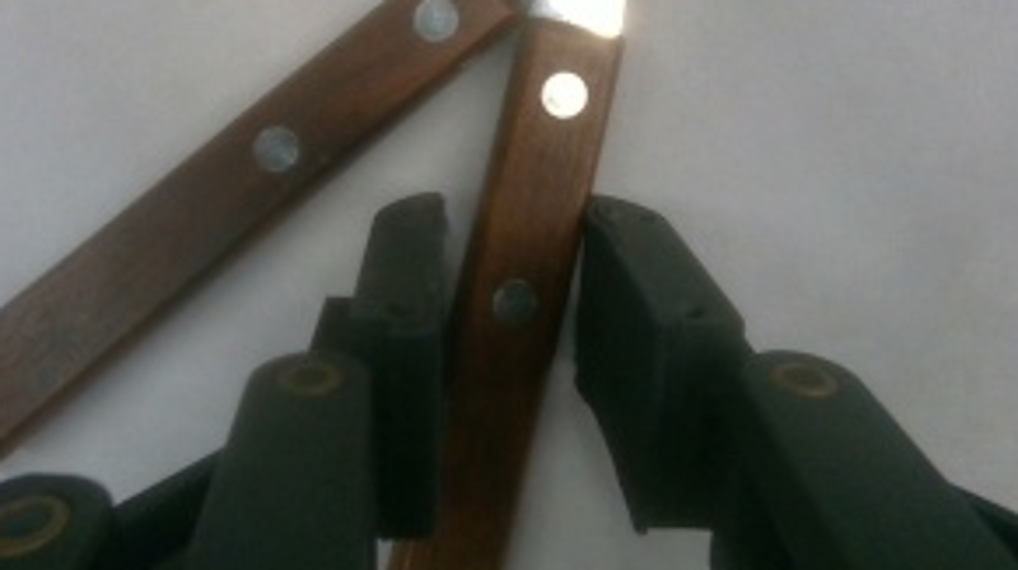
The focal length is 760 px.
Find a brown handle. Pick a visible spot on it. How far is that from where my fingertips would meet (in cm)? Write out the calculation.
Where the fingertips would meet: at (506, 247), depth ≈ 11.2 cm
Brown handle: at (12, 368), depth ≈ 10.0 cm
Forward = object depth - fingertip depth = 10.0 - 11.2 = -1.2 cm
Right of the fingertips ≈ -6.6 cm
Down from the fingertips ≈ 1.6 cm
Distance = √(forward² + right² + down²) = √((-1.2)² + (-6.6)² + 1.6²) = 6.9 cm
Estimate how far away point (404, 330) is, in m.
0.07
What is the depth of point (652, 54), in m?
0.11
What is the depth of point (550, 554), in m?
0.11
